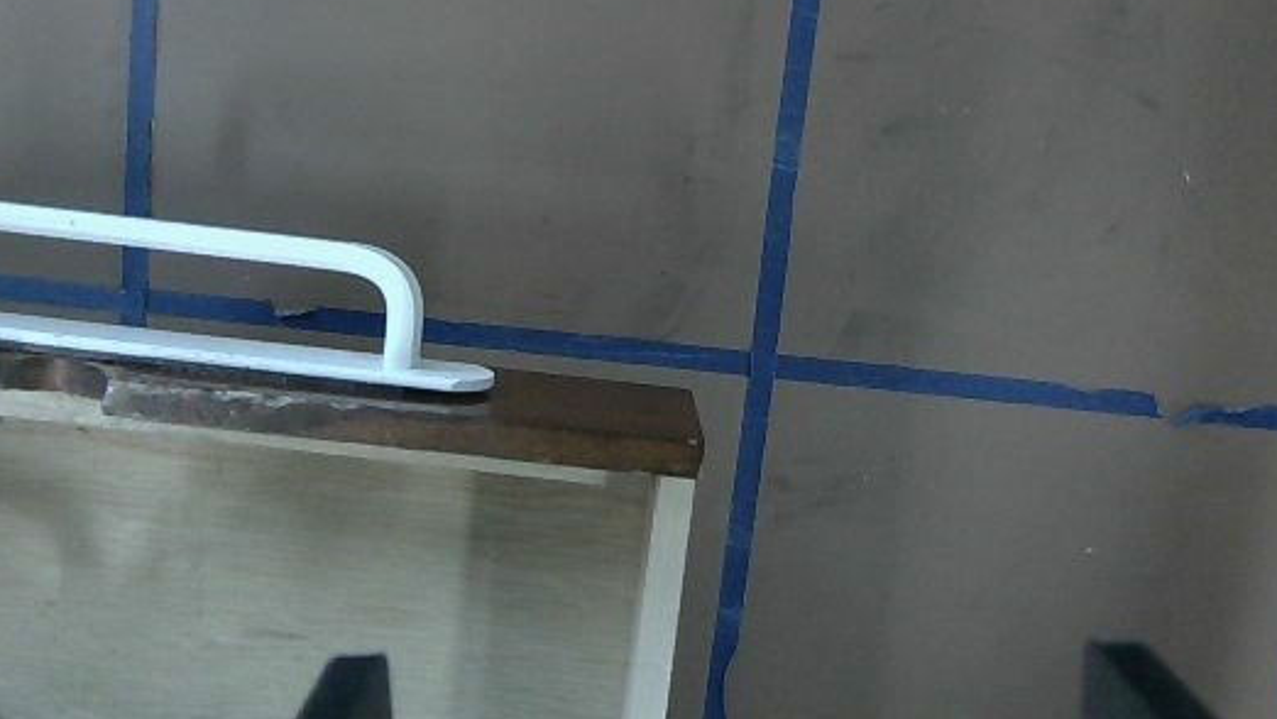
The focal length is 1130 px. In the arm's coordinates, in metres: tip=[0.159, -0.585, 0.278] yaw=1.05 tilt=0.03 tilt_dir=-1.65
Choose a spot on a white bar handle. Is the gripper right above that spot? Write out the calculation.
White bar handle: at (399, 365)
Spot straight below the gripper: (701, 327)
Gap right in the picture ≈ -0.079 m
Gap up in the picture ≈ 0.018 m, ignoring height (the point only appears below the landing spot because of the viewpoint)
Picture right, in the arm's axes = (cos(yaw), sin(yaw)) = (cos(1.05), sin(1.05)) = (0.498, 0.867)
Picture up, in the arm's axes = (-sin(yaw), cos(yaw)) = (-0.867, 0.498)
Move = gap right × picture right + gap up × picture up = -0.079 × (0.498, 0.867) + 0.018 × (-0.867, 0.498) = (-0.055, -0.060) m
Goal = tip + move = (0.159, -0.585) + (-0.055, -0.060) = (0.104, -0.645) m
Distance to move = √((-0.055)² + (-0.060)²) = 0.081 m
Lined up (within 0.02 m)? 0.081 ≥ 0.02, so no
